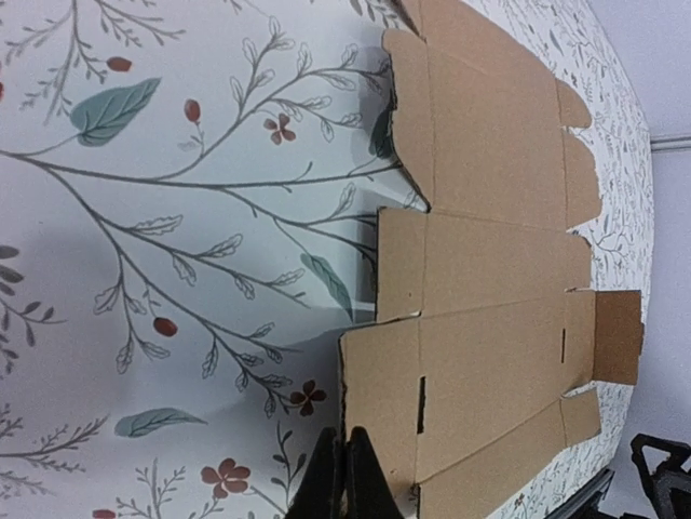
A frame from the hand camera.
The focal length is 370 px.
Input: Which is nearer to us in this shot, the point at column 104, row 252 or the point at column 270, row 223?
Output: the point at column 104, row 252
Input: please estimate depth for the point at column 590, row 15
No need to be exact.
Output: 38 cm
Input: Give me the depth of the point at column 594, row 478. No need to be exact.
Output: 45 cm
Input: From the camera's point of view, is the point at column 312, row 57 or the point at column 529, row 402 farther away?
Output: the point at column 529, row 402
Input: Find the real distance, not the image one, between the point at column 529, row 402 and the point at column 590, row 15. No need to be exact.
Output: 53 cm
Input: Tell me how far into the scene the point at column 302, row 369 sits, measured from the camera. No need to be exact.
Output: 14 cm
